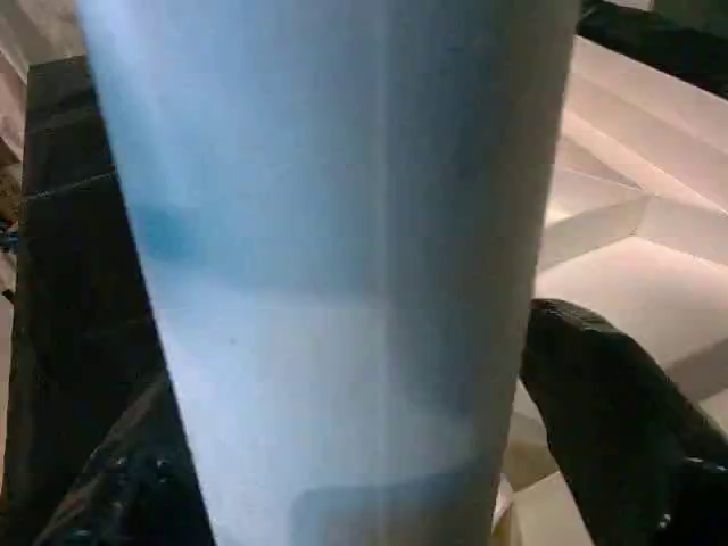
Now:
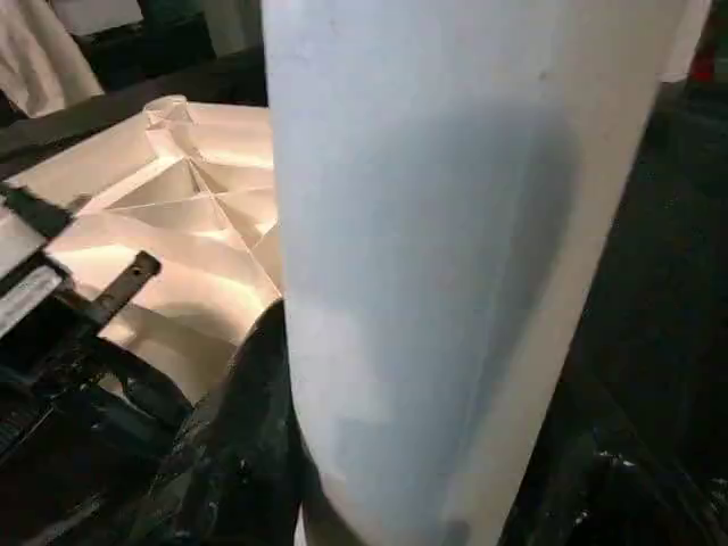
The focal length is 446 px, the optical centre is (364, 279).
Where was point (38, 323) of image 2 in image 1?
out of view
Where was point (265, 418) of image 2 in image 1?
on the gripper
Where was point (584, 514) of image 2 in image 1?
moved
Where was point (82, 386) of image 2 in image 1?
out of view
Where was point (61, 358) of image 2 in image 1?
out of view
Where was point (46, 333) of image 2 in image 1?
out of view
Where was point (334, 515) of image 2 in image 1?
out of view
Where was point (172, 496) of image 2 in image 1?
on the gripper
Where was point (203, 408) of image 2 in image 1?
on the gripper
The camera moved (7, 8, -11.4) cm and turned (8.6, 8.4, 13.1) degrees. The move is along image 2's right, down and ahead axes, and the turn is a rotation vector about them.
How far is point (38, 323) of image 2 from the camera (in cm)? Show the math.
Match in image 1: out of view, so can't triangulate
Estimated depth ≈ 18.2 cm
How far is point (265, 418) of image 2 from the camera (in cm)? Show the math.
Match in image 1: it moves with the camera, so can't triangulate
Estimated depth ≈ 6.5 cm
